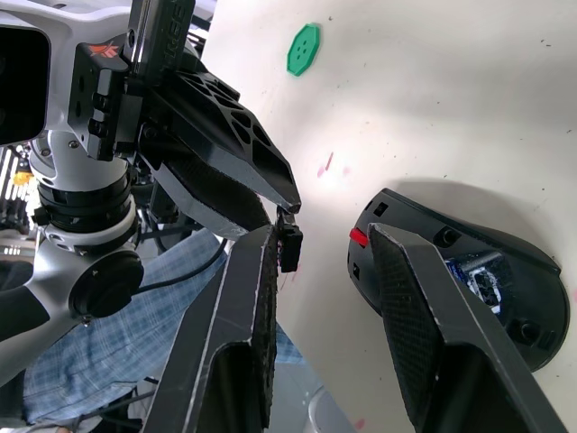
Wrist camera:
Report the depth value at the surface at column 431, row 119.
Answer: 0.197 m.
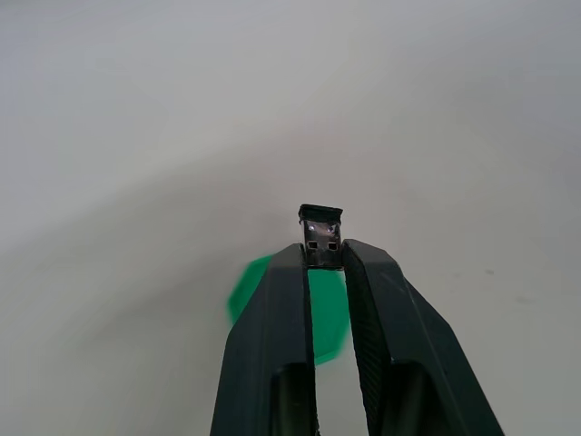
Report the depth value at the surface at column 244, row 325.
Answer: 0.066 m.
